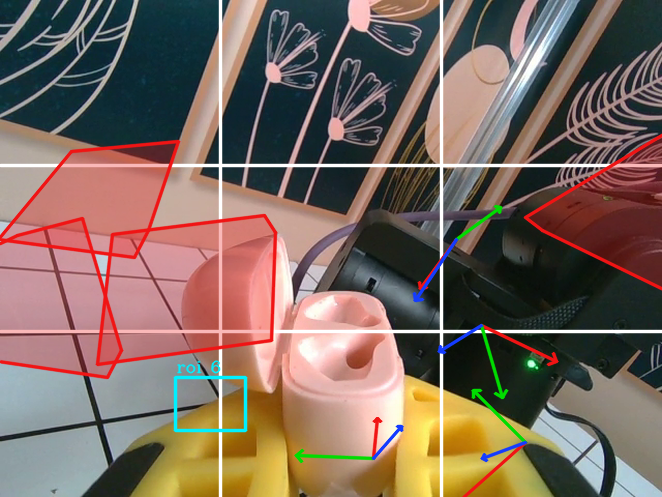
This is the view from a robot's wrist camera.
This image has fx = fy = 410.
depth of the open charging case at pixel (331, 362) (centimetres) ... 7.3
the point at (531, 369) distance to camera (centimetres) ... 18.2
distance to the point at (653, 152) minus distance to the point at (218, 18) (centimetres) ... 23.3
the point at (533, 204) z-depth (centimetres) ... 20.8
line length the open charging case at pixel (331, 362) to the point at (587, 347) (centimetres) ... 13.6
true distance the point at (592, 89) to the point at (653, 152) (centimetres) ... 17.0
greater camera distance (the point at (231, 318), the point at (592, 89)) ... point at (592, 89)
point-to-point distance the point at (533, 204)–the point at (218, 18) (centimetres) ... 44.0
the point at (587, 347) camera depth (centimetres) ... 16.1
